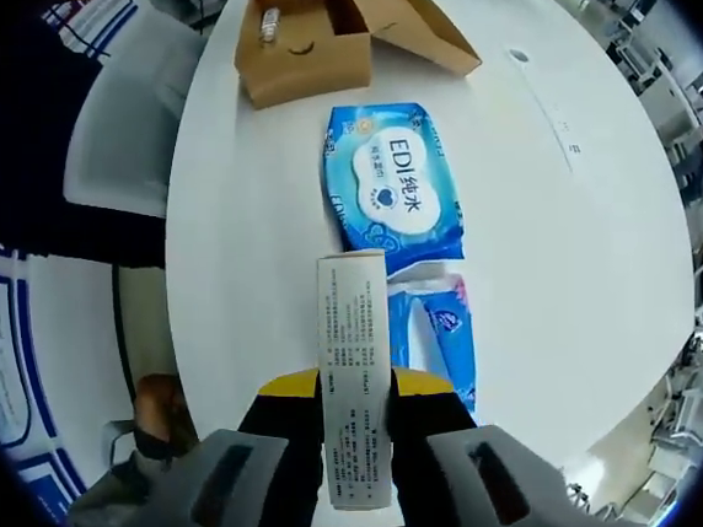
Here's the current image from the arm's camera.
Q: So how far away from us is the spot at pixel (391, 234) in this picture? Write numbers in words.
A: twenty-two centimetres
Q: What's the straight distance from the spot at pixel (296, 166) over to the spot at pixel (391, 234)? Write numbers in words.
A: fourteen centimetres
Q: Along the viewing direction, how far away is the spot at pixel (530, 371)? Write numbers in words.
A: twenty-three centimetres
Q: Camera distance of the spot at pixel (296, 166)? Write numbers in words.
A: twenty-seven centimetres
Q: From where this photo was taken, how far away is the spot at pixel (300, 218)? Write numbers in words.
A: twenty-six centimetres
